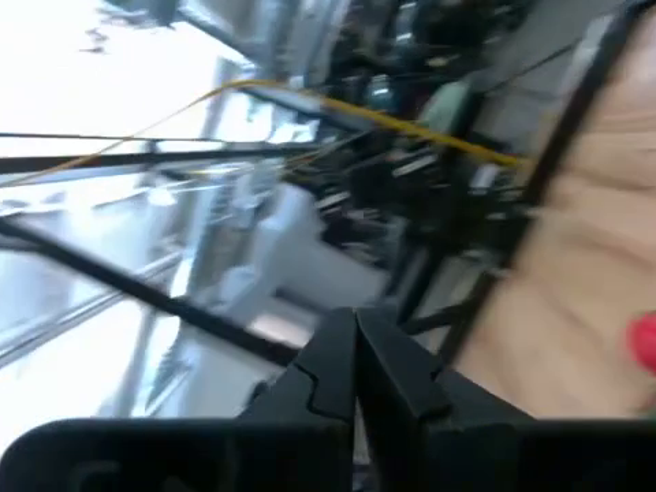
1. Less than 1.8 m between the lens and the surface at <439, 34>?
no
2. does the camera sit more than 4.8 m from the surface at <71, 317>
no
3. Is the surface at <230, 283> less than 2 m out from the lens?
no
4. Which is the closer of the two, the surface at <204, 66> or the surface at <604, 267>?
Should be the surface at <604, 267>.
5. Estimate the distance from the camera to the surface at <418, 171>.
Around 0.64 m.
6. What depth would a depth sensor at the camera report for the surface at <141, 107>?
The camera is 3.17 m from the surface at <141, 107>.
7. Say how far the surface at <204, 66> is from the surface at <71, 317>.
Somewhere around 2.33 m.
